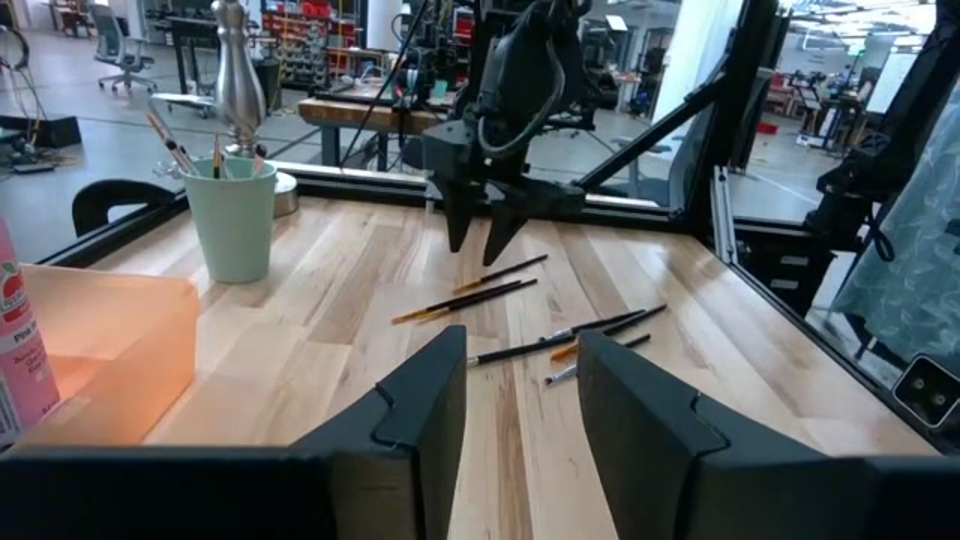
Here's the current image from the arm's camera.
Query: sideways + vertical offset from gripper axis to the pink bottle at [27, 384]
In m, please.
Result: left by 0.257 metres, then down by 0.088 metres
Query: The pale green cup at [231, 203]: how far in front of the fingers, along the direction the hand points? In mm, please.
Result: 334 millimetres
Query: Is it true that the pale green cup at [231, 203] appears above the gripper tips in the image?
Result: yes
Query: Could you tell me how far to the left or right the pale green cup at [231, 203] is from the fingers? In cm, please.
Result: left by 23.8 centimetres
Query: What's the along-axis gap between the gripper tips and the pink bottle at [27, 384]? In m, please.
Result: 0.127 metres
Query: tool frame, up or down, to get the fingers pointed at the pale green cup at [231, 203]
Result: down
